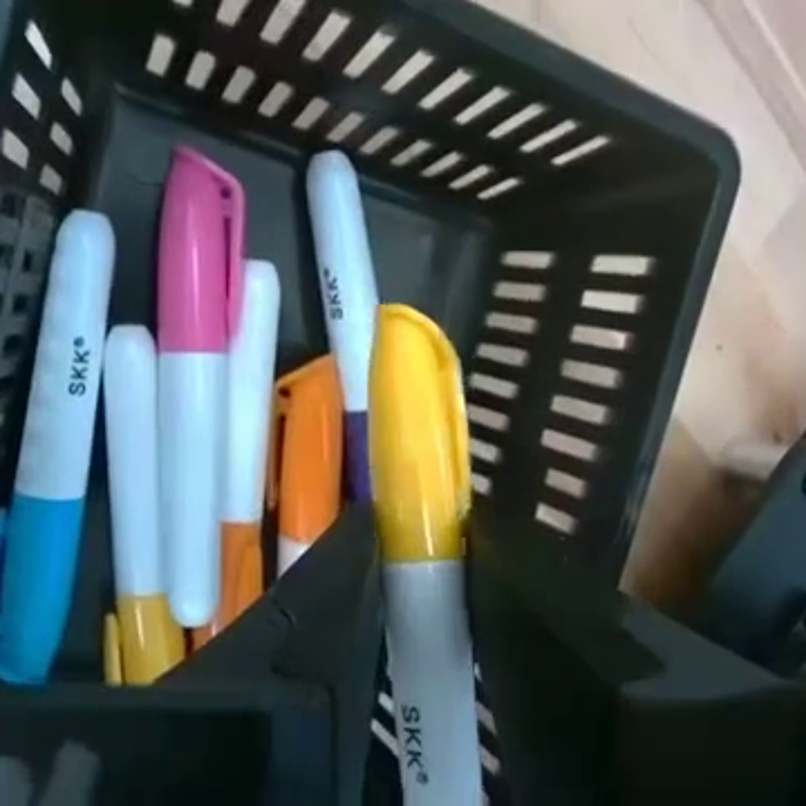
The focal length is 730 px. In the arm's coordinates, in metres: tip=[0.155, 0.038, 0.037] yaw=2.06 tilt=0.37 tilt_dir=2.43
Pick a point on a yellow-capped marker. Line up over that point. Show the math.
Yellow-capped marker: pixel (417, 392)
Spot straight below the gripper: (339, 455)
Gap right in the image ≈ -0.003 m
Gap up in the image ≈ 0.021 m
Image right, in the arm's axes = (cos(yaw), sin(yaw)) = (cos(2.06), sin(2.06)) = (-0.470, 0.883)
Image up, in the arm's axes = (-sin(yaw), cos(yaw)) = (-0.883, -0.470)
Move = gap right × image right + gap up × image up = -0.003 × (-0.470, 0.883) + 0.021 × (-0.883, -0.470) = (-0.017, -0.013) m
Goal = tip + move = (0.155, 0.038) + (-0.017, -0.013) = (0.138, 0.025) m
Distance to move = √((-0.017)² + (-0.013)²) = 0.021 m
Already lined up (within 0.02 m)? 0.021 ≥ 0.02, so no
